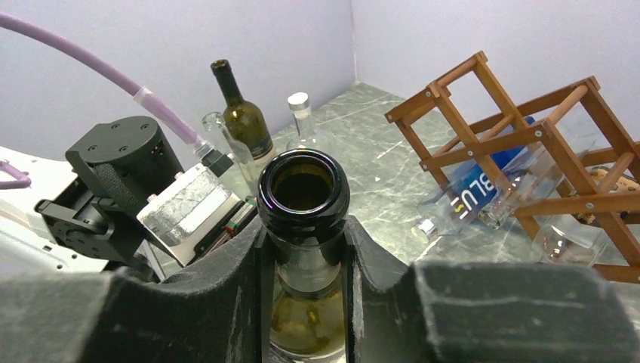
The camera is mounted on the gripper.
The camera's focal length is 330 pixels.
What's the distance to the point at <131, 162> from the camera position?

Roughly 23 centimeters

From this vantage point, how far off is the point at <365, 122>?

Roughly 84 centimeters

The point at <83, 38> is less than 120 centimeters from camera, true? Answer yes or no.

Yes

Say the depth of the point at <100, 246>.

Roughly 29 centimeters

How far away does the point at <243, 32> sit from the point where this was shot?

Roughly 72 centimeters

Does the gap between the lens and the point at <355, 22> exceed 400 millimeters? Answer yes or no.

Yes

